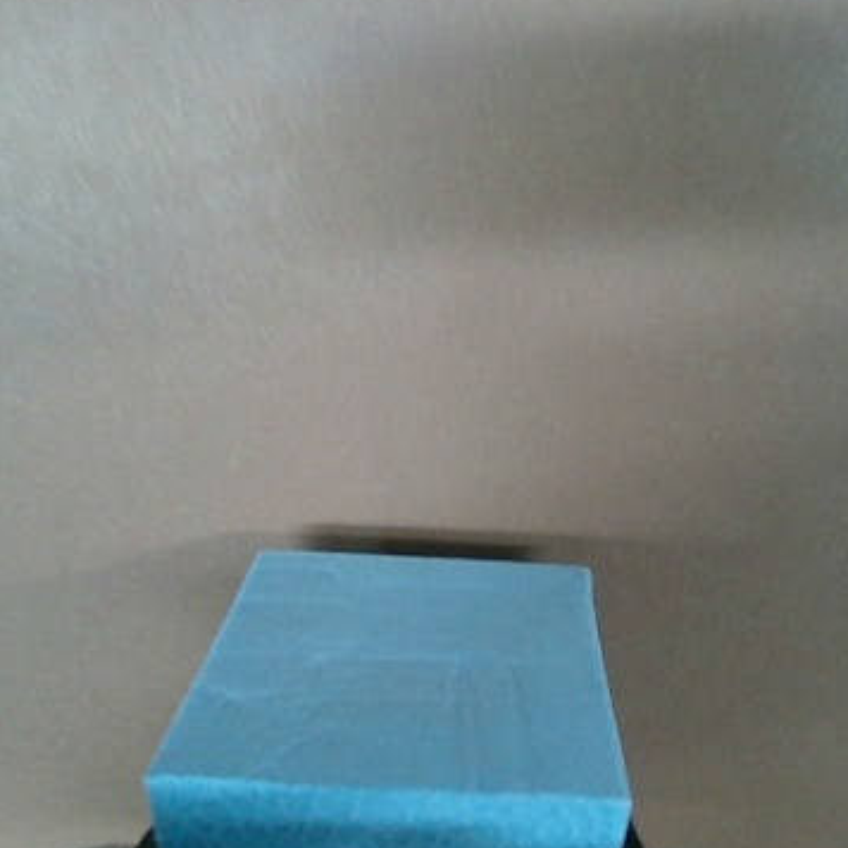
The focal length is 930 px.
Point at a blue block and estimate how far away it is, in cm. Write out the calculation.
Position in the image: (389, 789)
Opposite edges: (151, 801), (630, 801)
Size in pixels = 630 − 151 = 479 px
Real size ≈ 5.8 cm
Distance from the camera = focal length × real size ÷ size in pixels = 930 × 5.8 ÷ 479 = 11.3 cm
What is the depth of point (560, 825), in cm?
11.3
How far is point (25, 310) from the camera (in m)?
0.164
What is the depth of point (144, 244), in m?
0.159
